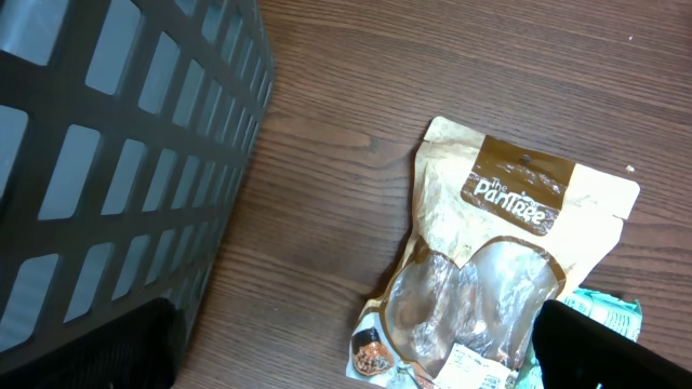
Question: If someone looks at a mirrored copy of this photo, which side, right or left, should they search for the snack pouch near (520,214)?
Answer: left

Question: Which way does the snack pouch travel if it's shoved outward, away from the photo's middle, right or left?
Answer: right

